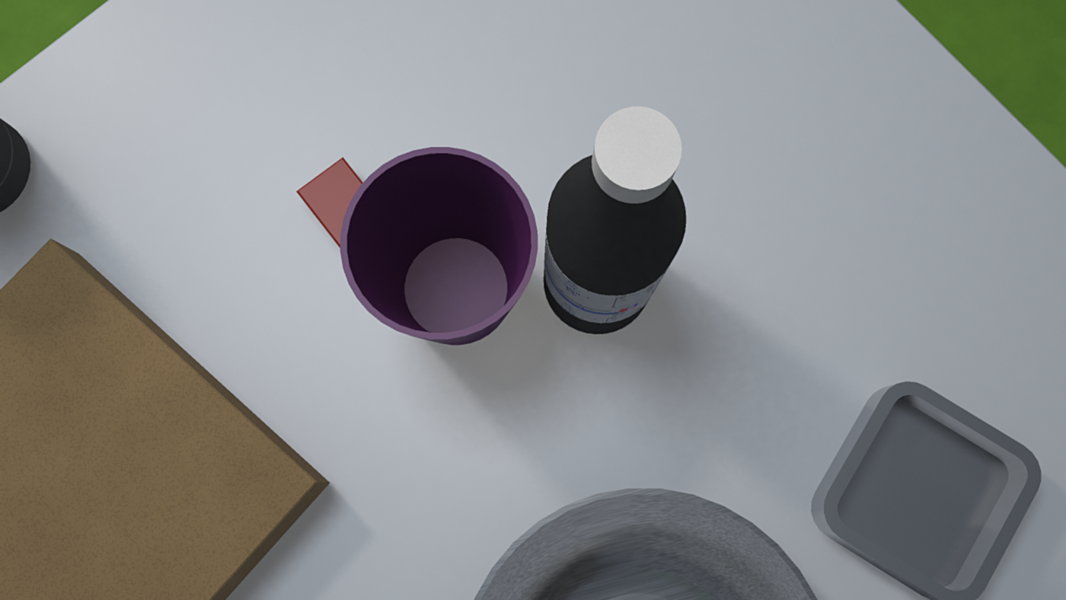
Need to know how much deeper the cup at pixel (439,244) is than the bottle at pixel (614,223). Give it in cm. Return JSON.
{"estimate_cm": 18.4}
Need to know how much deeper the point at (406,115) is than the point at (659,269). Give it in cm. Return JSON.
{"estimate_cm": 15.9}
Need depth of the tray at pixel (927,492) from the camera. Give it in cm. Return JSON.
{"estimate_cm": 57.0}
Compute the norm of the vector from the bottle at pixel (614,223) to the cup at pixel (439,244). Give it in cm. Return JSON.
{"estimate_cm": 20.2}
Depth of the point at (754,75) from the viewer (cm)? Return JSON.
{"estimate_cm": 61.6}
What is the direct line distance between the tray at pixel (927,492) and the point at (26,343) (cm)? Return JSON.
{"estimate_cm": 47.9}
